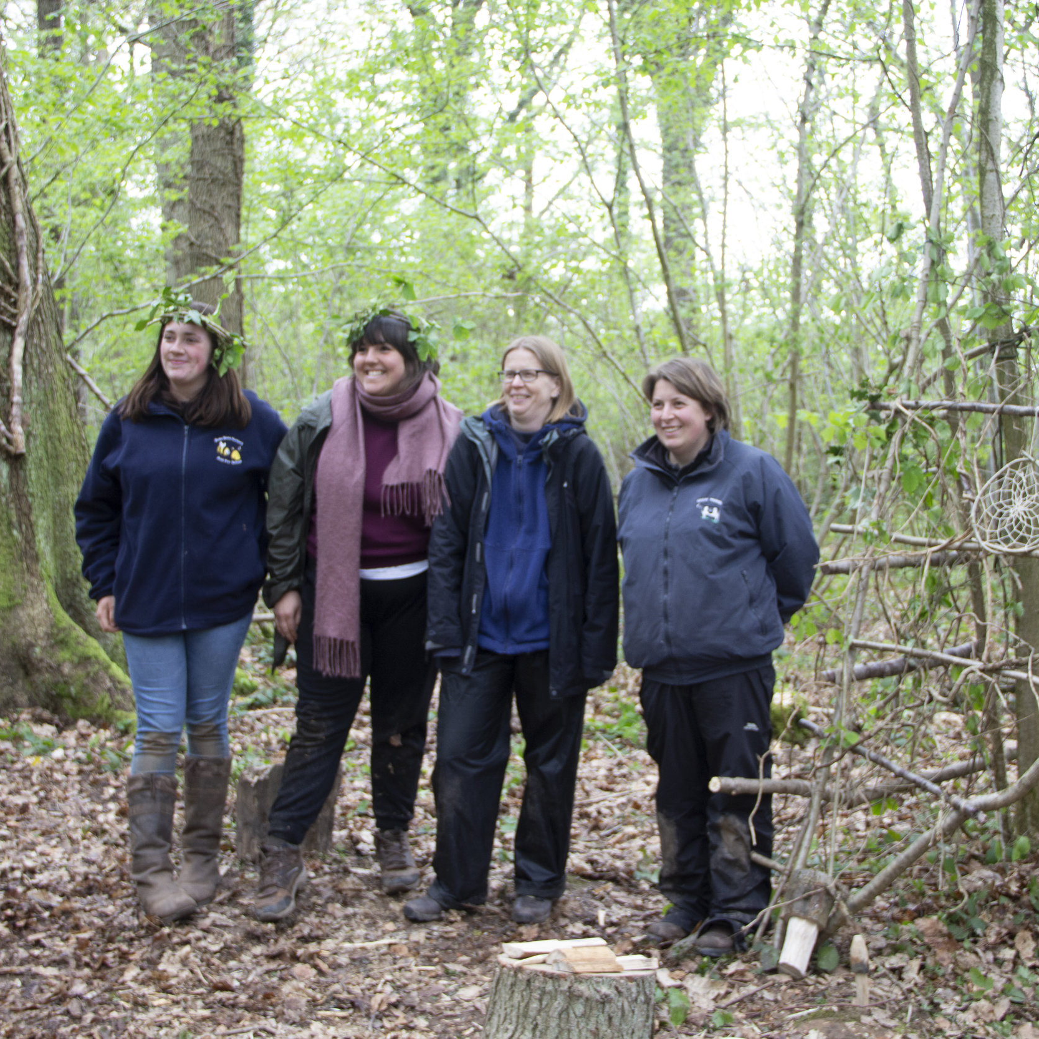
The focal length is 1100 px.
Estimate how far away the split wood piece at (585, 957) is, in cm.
273.0
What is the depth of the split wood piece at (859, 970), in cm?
336.3
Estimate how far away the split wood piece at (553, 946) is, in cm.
280.9
